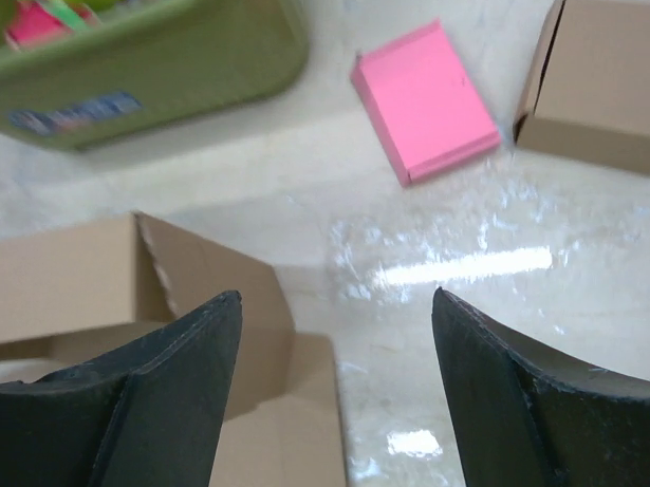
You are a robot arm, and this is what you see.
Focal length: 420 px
The estimated distance from the paper box at (66, 274) to the spot at pixel (433, 85) is 0.310 metres.
Looking through the camera, the spot at pixel (352, 70) is about 0.398 metres away.
The distance between the lens and the paper box at (66, 274) is 0.232 metres.
From the viewpoint of this photo, the spot at pixel (15, 113) is 0.372 metres away.
